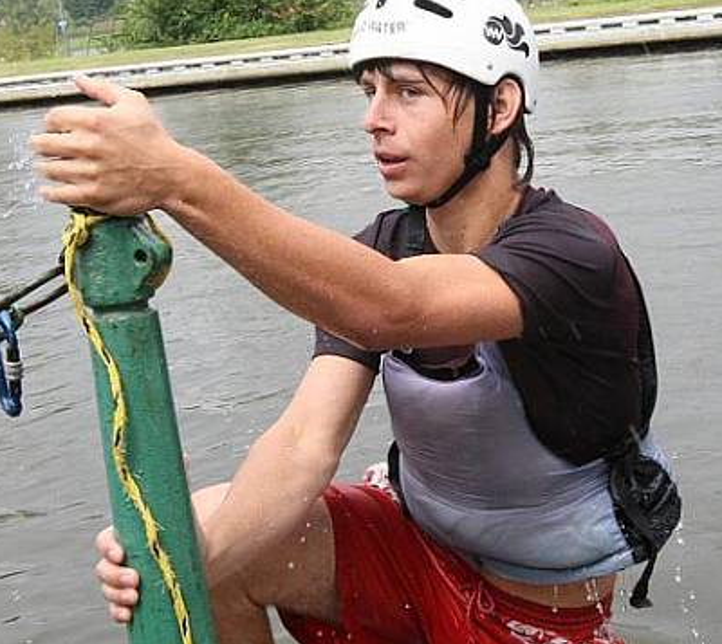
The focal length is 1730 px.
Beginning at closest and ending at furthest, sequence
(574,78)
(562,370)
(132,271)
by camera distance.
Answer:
(132,271) < (562,370) < (574,78)

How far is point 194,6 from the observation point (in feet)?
162

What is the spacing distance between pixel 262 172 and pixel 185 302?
19.4ft

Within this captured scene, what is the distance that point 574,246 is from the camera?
10.6 feet

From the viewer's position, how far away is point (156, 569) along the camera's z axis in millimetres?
2717

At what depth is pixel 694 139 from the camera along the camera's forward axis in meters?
15.8

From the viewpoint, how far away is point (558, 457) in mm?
3435

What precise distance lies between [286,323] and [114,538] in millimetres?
7428

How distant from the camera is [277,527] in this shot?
3451mm

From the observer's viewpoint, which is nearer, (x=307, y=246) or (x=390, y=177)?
(x=307, y=246)

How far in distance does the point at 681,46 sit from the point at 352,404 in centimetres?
2444

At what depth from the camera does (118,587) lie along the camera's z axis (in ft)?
9.01

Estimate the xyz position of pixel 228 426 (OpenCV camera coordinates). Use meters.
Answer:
(-0.63, 0.49, 8.13)

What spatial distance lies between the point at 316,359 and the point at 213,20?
1825 inches

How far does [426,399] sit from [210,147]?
17.2 meters

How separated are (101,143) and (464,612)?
5.06 feet

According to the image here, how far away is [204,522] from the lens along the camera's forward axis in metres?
3.45

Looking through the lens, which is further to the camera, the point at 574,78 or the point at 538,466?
the point at 574,78

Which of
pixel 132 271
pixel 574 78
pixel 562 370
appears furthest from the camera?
pixel 574 78

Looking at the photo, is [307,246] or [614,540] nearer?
[307,246]

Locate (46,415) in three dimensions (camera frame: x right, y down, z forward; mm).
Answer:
(-1586, 472, 8617)

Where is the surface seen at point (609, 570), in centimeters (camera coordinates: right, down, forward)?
(50, 50, 351)

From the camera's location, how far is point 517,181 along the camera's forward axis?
3.57 metres
